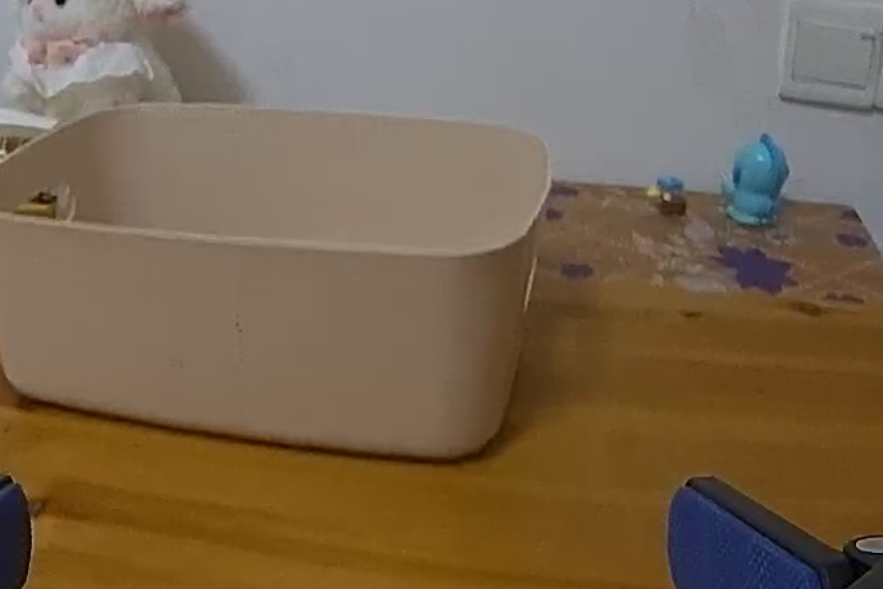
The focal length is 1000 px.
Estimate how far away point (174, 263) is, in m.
0.449
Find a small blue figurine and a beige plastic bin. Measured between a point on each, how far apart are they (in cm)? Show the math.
Small blue figurine: pixel (752, 193), depth ≈ 75.3 cm
Beige plastic bin: pixel (299, 277), depth ≈ 43.7 cm
Gap in the image plane ≈ 34.2 cm
Depth gap = 75.3 - 43.7 = 31.6 cm
Total distance = sqrt(gap in the image plane^2 + depth gap^2) = sqrt(34.2^2 + 31.6^2) = 46.6 cm
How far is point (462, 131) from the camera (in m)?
0.604
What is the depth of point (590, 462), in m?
0.485
